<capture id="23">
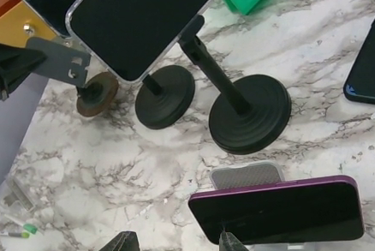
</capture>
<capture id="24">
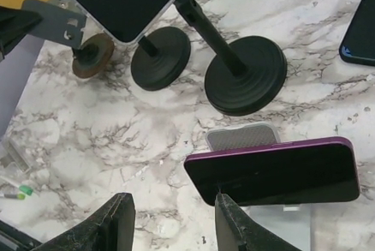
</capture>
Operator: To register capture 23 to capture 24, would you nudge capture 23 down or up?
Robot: up
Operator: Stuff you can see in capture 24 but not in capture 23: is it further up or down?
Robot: down
